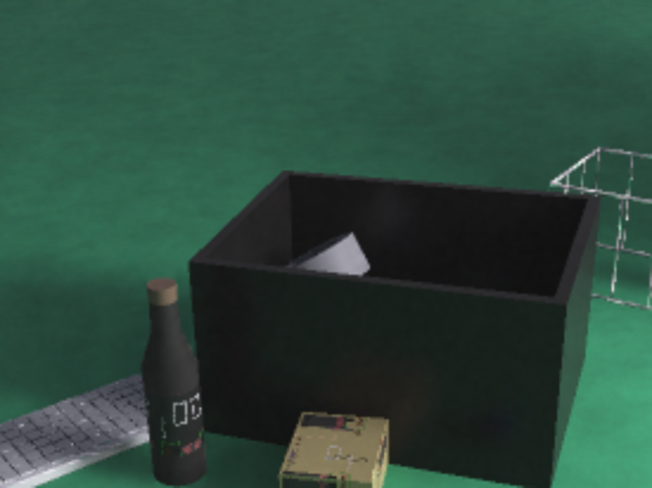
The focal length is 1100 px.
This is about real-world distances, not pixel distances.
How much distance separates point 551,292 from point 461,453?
0.976 feet

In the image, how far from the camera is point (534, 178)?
203.0 cm

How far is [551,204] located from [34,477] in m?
0.681

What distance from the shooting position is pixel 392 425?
1.194 m

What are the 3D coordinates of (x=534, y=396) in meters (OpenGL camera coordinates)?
(0.211, -0.155, -1.127)

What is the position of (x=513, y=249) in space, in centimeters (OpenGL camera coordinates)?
(23.0, -0.9, -138.5)

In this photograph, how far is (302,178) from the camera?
4.715ft

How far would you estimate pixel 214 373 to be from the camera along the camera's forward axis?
1.243m

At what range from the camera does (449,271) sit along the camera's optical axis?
4.668ft

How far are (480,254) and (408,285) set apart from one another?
0.296 meters

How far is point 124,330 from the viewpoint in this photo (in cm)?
152.5

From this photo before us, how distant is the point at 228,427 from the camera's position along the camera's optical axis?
49.89 inches

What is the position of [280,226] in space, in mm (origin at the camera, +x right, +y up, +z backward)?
(-58, 22, -1430)

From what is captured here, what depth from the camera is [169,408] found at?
114.2 cm

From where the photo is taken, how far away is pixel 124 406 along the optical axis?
1.309m
